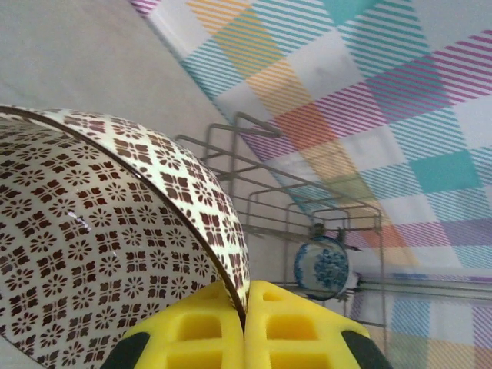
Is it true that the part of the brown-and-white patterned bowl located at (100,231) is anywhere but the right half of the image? yes
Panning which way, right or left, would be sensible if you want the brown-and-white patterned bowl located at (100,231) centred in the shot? left
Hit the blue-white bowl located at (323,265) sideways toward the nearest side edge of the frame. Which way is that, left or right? right
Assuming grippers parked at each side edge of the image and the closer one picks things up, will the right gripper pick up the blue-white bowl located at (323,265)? yes
